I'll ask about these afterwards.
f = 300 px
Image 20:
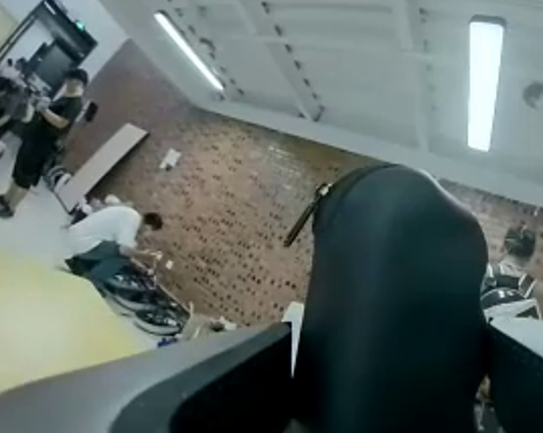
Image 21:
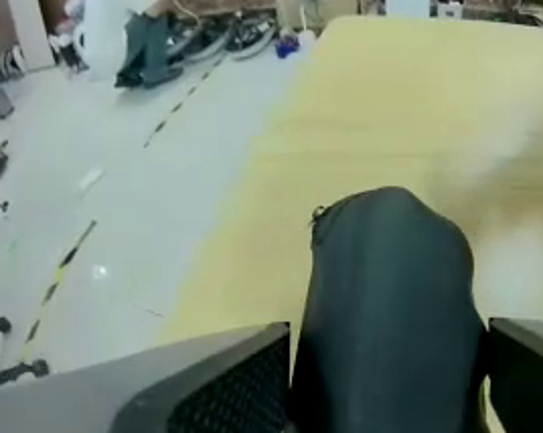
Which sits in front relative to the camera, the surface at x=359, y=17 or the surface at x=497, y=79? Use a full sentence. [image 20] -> Out of the surface at x=359, y=17 and the surface at x=497, y=79, closest to the camera is the surface at x=497, y=79.
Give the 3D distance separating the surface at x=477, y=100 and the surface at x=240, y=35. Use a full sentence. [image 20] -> The real-world distance between the surface at x=477, y=100 and the surface at x=240, y=35 is approximately 8.5 ft.
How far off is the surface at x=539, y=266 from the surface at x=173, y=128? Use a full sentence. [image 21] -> The segment joining the surface at x=173, y=128 and the surface at x=539, y=266 has a length of 6.0 ft.
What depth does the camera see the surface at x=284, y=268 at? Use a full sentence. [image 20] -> From the lens, the surface at x=284, y=268 is about 10.2 ft away.
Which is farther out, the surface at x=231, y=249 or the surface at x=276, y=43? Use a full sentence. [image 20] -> For the surface at x=231, y=249 versus the surface at x=276, y=43, the deeper object is the surface at x=231, y=249.
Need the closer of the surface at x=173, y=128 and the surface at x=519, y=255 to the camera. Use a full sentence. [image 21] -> Comparing the surface at x=173, y=128 and the surface at x=519, y=255, the smaller distance from the camera belongs to the surface at x=519, y=255.
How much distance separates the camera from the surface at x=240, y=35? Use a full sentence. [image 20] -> The distance between the lens and the surface at x=240, y=35 is 10.1 ft.
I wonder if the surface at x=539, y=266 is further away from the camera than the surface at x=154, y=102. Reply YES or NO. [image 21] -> NO.
